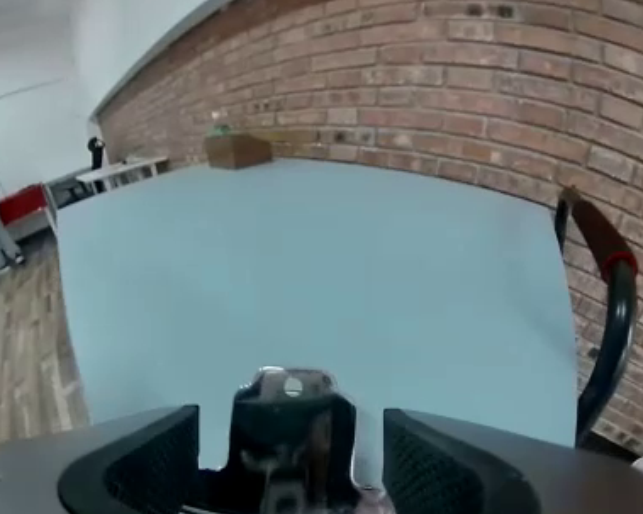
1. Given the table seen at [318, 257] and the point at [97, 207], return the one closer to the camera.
The table seen at [318, 257]
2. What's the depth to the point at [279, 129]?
~931 millimetres
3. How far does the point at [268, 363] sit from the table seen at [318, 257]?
~151 millimetres
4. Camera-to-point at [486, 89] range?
~509 millimetres
